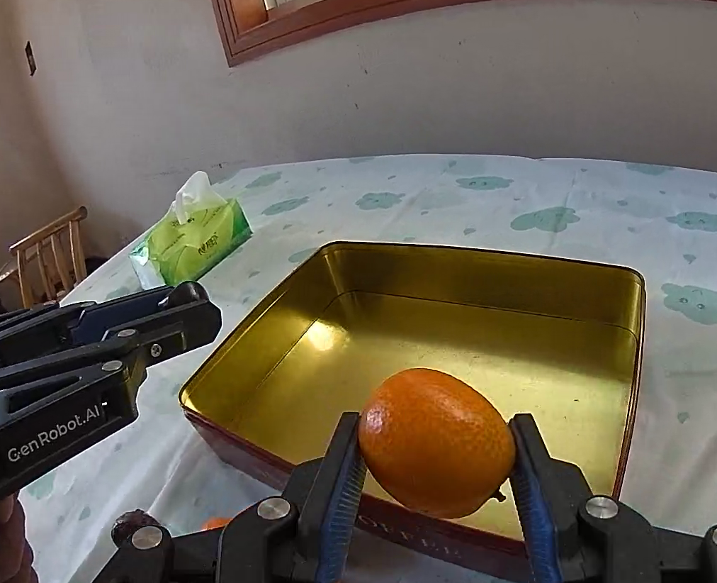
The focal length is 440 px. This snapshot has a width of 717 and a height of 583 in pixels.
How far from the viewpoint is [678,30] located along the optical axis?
1.244ft

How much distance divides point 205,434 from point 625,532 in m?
0.229

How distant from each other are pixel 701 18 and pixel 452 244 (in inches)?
18.39

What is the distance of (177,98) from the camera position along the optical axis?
1090mm

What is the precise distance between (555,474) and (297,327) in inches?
10.46

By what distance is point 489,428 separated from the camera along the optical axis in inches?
3.74

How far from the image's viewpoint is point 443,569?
0.542 ft

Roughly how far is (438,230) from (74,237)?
1.169 meters

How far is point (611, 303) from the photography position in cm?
23.8

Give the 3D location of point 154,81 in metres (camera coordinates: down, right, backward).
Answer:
(-0.629, -0.646, -1.115)

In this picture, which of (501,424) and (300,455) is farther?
(300,455)

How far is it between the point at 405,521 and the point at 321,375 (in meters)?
0.154

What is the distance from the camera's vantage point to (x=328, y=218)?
0.515 metres

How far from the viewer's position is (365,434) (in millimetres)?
102

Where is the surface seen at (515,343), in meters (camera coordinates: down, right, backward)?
(0.034, 0.101, -0.268)

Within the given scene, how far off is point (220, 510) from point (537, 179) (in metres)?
0.450

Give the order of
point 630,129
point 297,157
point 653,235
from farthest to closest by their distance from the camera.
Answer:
point 297,157, point 630,129, point 653,235

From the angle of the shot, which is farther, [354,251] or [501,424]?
[354,251]

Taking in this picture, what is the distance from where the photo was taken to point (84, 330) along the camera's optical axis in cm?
16.5

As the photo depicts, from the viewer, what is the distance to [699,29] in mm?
358

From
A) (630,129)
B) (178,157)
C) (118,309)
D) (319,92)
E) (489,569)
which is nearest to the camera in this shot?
(489,569)

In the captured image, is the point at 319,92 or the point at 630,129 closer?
the point at 630,129

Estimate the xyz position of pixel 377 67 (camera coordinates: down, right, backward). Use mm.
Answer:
(-396, 19, -702)
